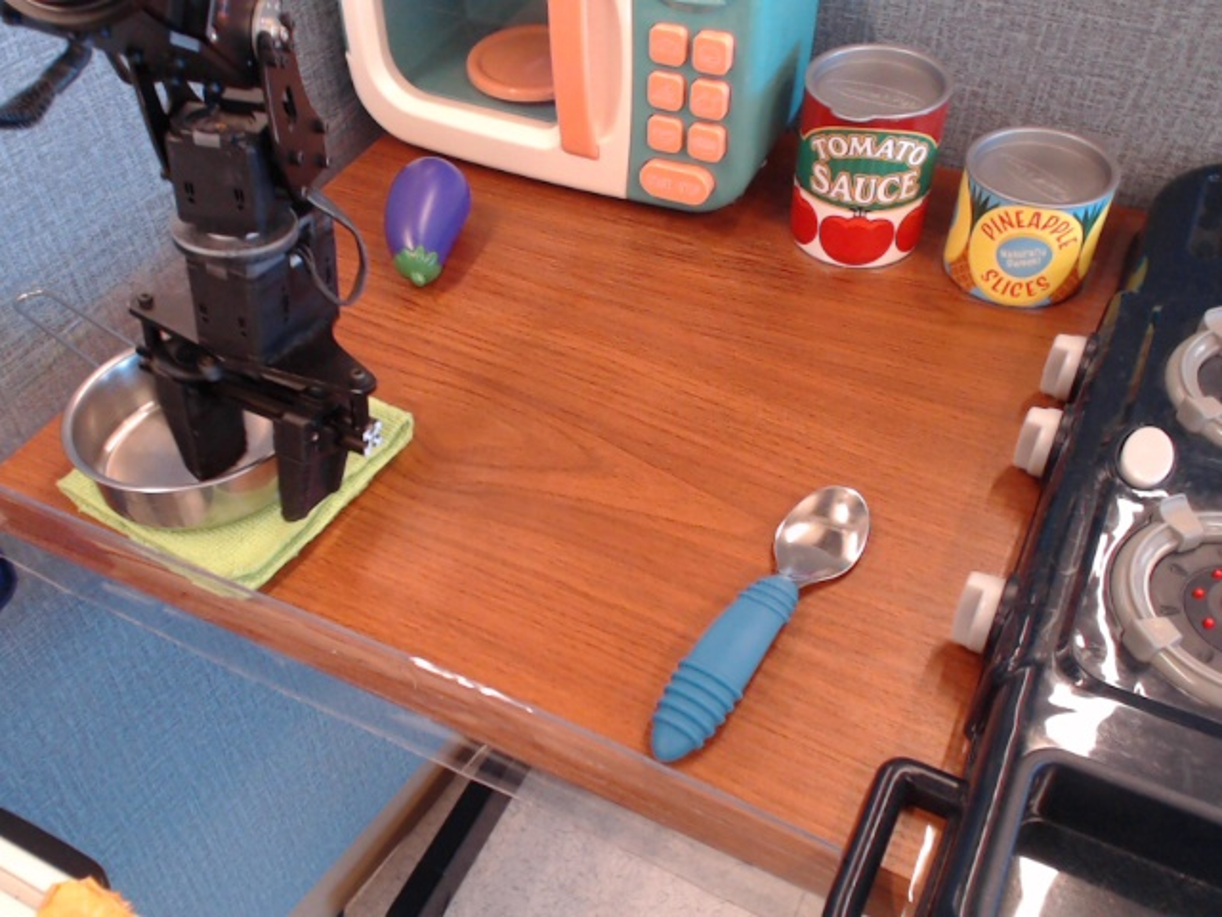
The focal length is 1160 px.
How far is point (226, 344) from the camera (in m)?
0.396
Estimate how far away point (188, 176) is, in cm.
36.0
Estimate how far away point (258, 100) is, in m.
0.376
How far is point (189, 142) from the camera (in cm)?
35.3
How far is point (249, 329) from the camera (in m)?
0.387
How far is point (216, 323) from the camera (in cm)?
39.3
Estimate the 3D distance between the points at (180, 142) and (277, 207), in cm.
3.7
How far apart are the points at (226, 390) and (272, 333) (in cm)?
3.8
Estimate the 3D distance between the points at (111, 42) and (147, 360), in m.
0.148
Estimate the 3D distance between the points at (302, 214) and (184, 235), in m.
0.041
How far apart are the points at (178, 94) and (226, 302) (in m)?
0.067
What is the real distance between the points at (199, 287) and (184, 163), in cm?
4.5
